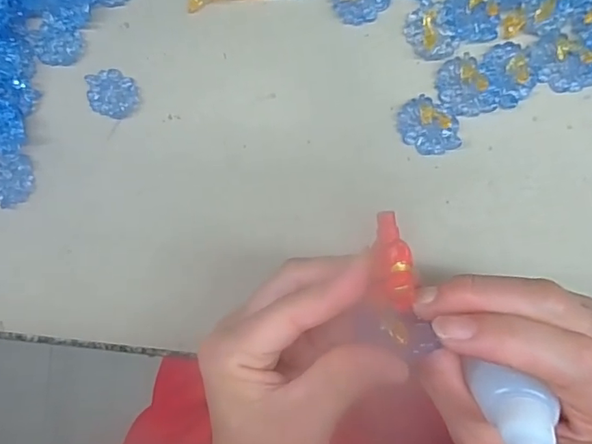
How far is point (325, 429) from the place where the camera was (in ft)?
0.667

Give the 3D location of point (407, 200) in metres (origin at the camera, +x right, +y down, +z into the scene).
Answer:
(0.066, -0.013, 0.310)

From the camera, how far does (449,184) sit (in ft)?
1.016

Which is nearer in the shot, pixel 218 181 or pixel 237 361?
pixel 237 361

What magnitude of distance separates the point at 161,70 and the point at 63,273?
0.500ft

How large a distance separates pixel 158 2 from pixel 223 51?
5.8 centimetres

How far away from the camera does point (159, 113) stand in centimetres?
31.8

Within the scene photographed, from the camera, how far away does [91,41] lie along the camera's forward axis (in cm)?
31.9

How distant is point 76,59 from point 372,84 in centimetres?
19.9

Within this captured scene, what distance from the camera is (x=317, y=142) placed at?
316 millimetres

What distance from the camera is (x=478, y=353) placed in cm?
17.9

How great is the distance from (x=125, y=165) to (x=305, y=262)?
0.159 meters

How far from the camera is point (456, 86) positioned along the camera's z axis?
30.8 cm

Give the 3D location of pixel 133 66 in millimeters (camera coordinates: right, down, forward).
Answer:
(-111, -106, 320)

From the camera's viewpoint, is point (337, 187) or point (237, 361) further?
point (337, 187)

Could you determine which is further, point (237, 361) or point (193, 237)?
point (193, 237)

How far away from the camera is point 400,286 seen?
0.194m

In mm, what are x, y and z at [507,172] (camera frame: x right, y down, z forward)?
(122, -30, 309)

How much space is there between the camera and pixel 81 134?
314 millimetres

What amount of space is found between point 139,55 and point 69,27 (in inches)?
2.05
